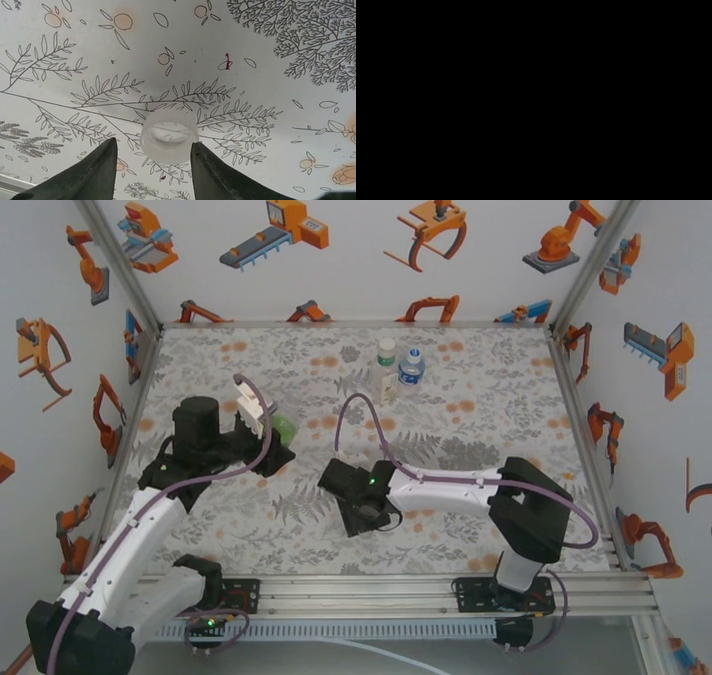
How far does the hand need to go straight ahead to be even with the small round whitish cap seen at column 170, row 137? Answer in centimeters.
1.5 cm
Find the left/right offset of the small round whitish cap seen at column 170, row 137 relative to the tips of the gripper. Answer in centimeters.
Right by 1.0 cm
